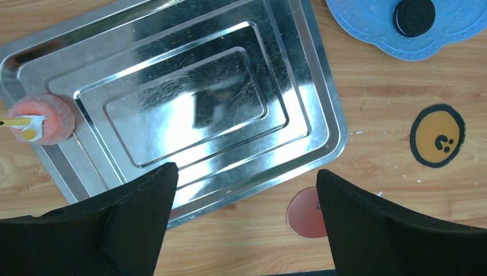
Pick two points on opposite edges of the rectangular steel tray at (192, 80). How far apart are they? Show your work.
Actual size ≈ 34.9 cm
Opposite edges: (38, 155), (322, 44)
Apparent size = √((322 - 38)² + (155 - 44)²) = 305 px
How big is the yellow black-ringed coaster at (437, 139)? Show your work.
Actual size ≈ 8.6 cm
Opposite edges: (422, 164), (451, 107)
Apparent size = √((451 - 422)² + (164 - 107)²) = 64 px
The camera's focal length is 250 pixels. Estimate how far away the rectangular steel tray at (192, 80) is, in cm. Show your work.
Distance = focal length × actual size / apparent size = 250 × 34.9 / 305 = 28.6 cm
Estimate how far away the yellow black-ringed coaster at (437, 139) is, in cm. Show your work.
Distance = focal length × actual size / apparent size = 250 × 8.6 / 64 = 33.6 cm
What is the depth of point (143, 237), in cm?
10.3
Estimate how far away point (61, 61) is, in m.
0.267
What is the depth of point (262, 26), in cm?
28.3
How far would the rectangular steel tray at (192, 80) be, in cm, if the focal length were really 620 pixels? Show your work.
Distance = focal length × actual size / apparent size = 620 × 34.9 / 305 = 70.9 cm
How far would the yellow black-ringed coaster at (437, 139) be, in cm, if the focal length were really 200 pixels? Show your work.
Distance = focal length × actual size / apparent size = 200 × 8.6 / 64 = 26.9 cm
